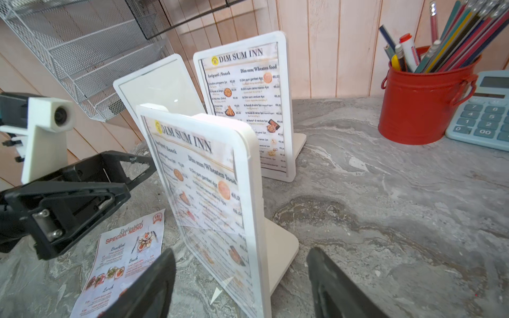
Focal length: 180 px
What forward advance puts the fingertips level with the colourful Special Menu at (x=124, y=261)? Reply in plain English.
The fingertips would draw level with the colourful Special Menu at (x=124, y=261) after a forward move of 143mm.

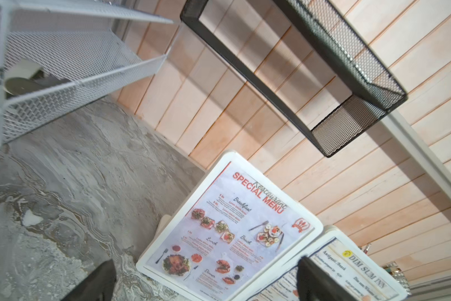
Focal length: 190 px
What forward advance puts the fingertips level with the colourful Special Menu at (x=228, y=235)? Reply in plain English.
The fingertips would draw level with the colourful Special Menu at (x=228, y=235) after a forward move of 124mm.

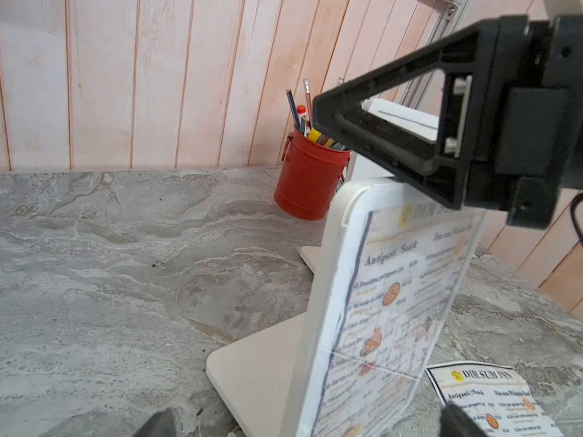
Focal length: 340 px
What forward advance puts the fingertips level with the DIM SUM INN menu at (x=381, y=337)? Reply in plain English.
The fingertips would draw level with the DIM SUM INN menu at (x=381, y=337) after a forward move of 93mm.

